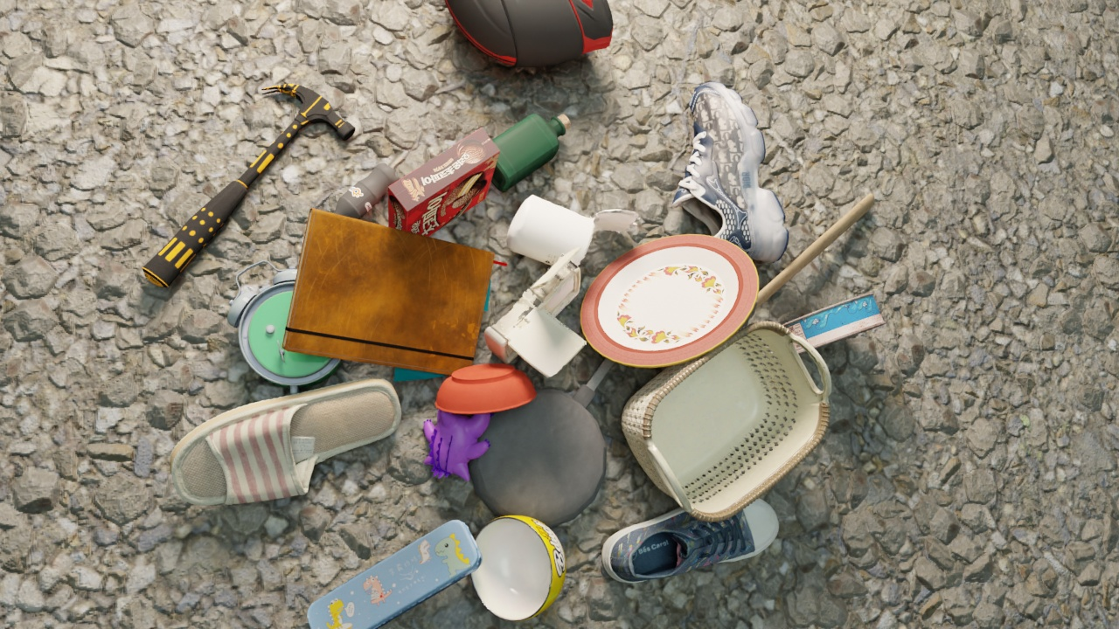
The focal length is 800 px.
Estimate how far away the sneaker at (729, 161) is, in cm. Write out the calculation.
Edge pixels: (709, 82), (758, 262)
Physical size across the line of sight ≈ 25.9 cm
Apparent size = √((758 − 709)² + (262 − 82)²) = 187 px
Depth = focal length × physical size ÷ apparent size = 800 × 25.9 ÷ 187 = 110.8 cm
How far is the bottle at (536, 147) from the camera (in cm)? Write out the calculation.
Edge pixels: (493, 175), (570, 122)
Physical size across the line of sight ≈ 12.6 cm
Apparent size = √((570 − 493)² + (175 − 122)²) = 93 px
Depth = focal length × physical size ÷ apparent size = 800 × 12.6 ÷ 93 = 108.4 cm
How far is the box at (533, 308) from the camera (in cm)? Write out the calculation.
Edge pixels: (485, 340), (576, 251)
Physical size across the line of sight ≈ 15.4 cm
Apparent size = √((576 − 485)² + (340 − 251)²) = 127 px
Depth = focal length × physical size ÷ apparent size = 800 × 15.4 ÷ 127 = 97.0 cm
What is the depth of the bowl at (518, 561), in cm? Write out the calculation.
Edge pixels: (518, 515), (518, 620)
Physical size across the line of sight ≈ 12.4 cm
Apparent size = 620 − 515 = 105 px
Depth = focal length × physical size ÷ apparent size = 800 × 12.4 ÷ 105 = 94.5 cm
